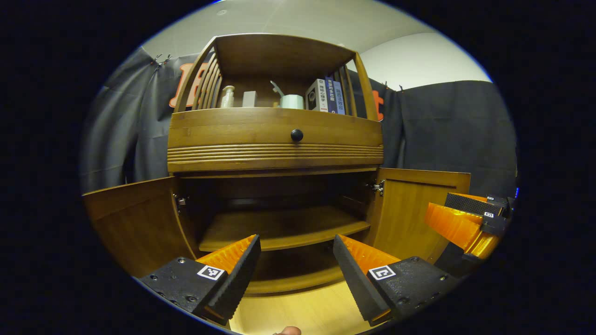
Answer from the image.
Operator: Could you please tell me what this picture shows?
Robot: A two-fingered gripper is facing a wooden cabinet with its lower doors open.
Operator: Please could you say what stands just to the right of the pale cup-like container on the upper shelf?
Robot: Upright books or book-like boxes
Operator: i need the depth for the point at x=277, y=169
Write numbers in words.
Robot: Twenty-eight centimetres
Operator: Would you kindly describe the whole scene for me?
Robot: A fisheye view shows a brown wooden cabinet with a few small items on its open upper shelf, a drawer with a round black knob, and a lower compartment with both doors swung open. Dark curtains hang behind it, and black and orange gripper fingers reach in from the bottom of the view.
Operator: Give me the range from the camera to the shoe cabinet @ x=274, y=139. Write numbers in words.
Robot: Twenty-seven centimetres
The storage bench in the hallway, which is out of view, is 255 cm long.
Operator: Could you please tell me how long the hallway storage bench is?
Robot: 255 cm
